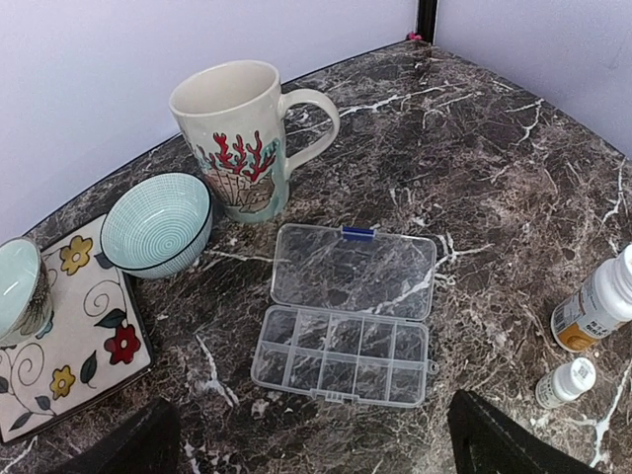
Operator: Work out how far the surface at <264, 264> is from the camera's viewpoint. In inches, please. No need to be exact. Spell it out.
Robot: Twelve inches
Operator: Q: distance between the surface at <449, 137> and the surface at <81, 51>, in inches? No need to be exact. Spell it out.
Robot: Nineteen inches
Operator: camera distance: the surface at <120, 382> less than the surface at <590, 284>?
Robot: Nope
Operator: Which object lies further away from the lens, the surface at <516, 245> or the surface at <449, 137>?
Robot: The surface at <449, 137>
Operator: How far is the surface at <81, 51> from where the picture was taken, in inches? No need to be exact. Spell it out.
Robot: Twelve inches
